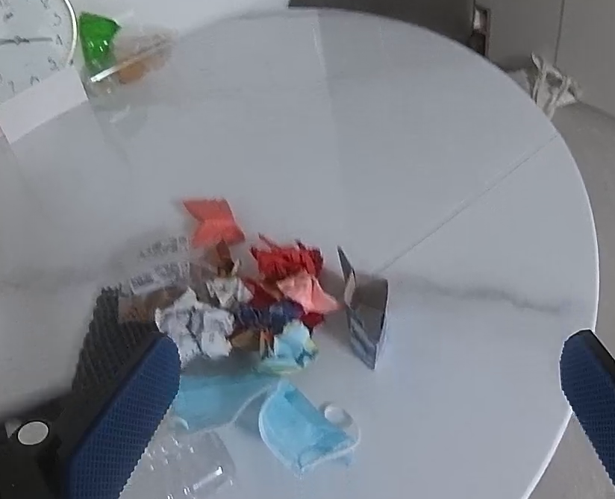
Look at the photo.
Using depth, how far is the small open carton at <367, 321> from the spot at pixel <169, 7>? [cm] 89.3
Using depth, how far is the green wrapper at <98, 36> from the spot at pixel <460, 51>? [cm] 71.9
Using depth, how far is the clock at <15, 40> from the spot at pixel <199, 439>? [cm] 82.4
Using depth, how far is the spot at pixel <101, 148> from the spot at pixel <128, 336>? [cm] 39.6
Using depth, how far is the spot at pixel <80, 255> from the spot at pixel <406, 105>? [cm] 48.8
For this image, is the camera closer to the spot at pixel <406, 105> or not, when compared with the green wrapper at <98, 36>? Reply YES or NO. YES
